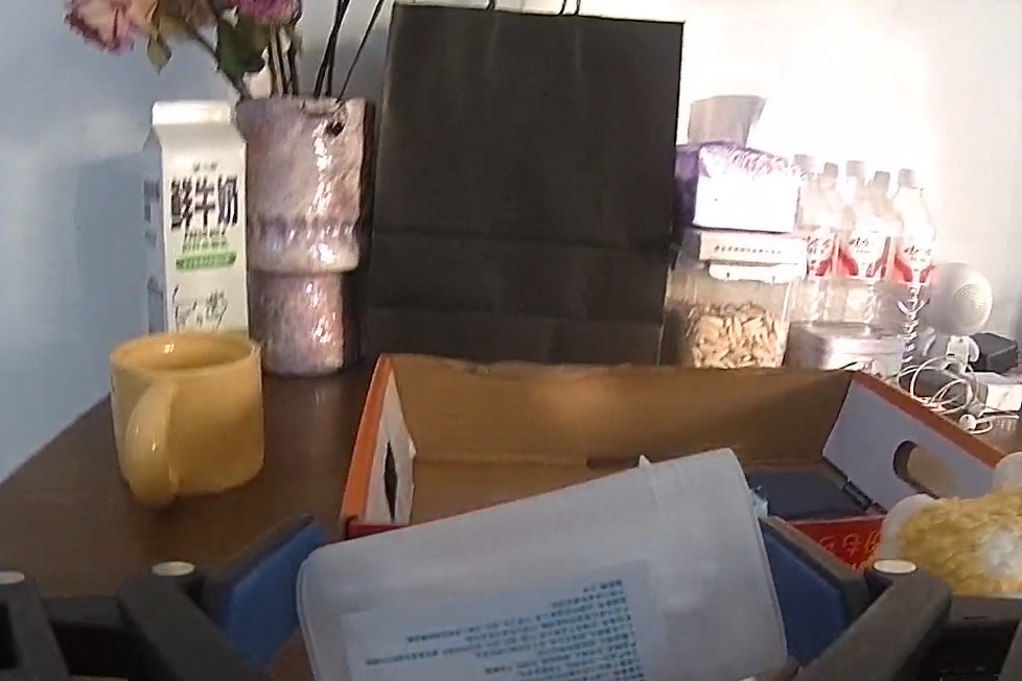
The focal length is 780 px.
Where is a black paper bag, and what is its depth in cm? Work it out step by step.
Position in the image: (528, 132)
Edges: (374, 177), (671, 196)
Size in pixels = sqrt((671 - 374)^2 + (196 - 177)^2) = 298 px
True size: about 24.9 cm
Distance = focal length * true size / size in pixels = 780 * 24.9 / 298 = 65.2 cm
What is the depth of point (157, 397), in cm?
38.0
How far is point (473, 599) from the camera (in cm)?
12.3
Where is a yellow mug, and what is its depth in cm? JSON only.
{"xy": [185, 391], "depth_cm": 40.0}
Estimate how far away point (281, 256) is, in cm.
62.4
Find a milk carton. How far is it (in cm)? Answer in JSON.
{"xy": [196, 150], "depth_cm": 55.7}
